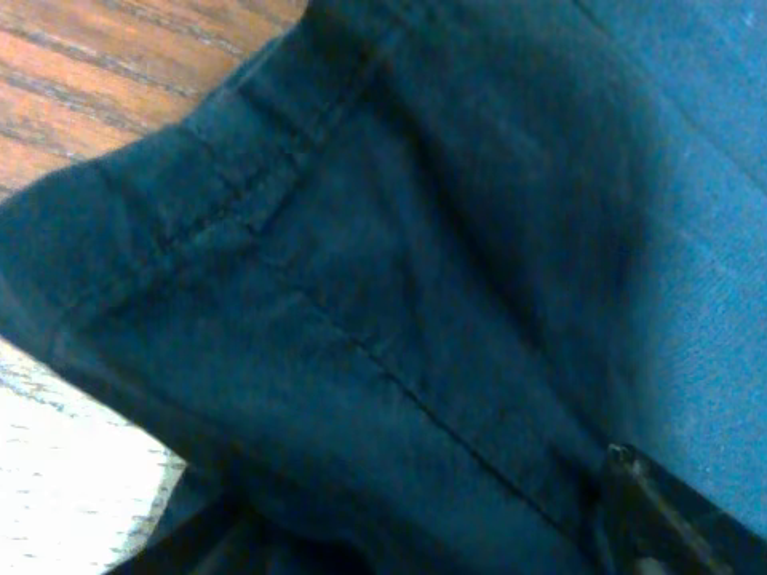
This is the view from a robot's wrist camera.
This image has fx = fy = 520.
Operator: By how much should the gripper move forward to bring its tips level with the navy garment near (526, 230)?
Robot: About 5.2cm.
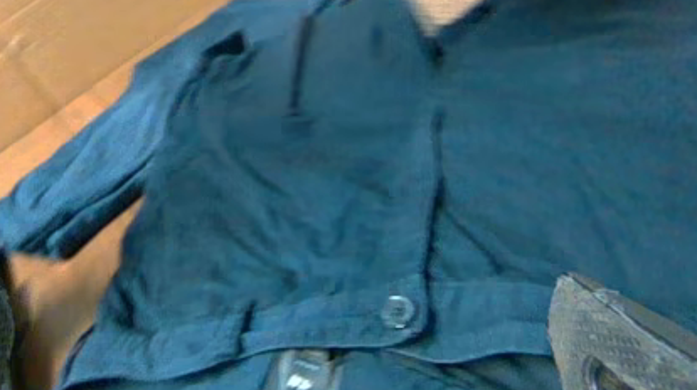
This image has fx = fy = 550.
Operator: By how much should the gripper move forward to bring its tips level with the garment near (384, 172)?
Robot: About 24.2cm.
